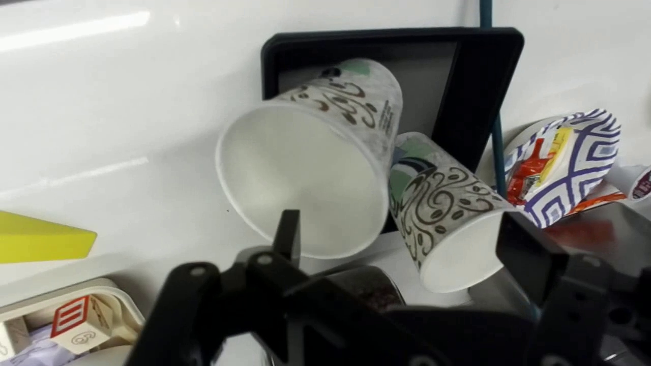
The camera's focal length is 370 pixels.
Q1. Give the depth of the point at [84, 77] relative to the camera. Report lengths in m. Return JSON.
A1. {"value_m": 0.233}

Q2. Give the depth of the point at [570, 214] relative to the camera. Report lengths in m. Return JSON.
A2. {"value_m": 0.478}

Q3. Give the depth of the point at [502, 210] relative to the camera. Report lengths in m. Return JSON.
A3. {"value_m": 0.236}

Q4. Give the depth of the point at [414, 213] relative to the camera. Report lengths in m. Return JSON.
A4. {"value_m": 0.264}

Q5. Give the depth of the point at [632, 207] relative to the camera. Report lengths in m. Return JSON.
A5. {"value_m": 0.529}

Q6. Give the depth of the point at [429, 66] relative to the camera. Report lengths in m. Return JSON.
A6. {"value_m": 0.290}

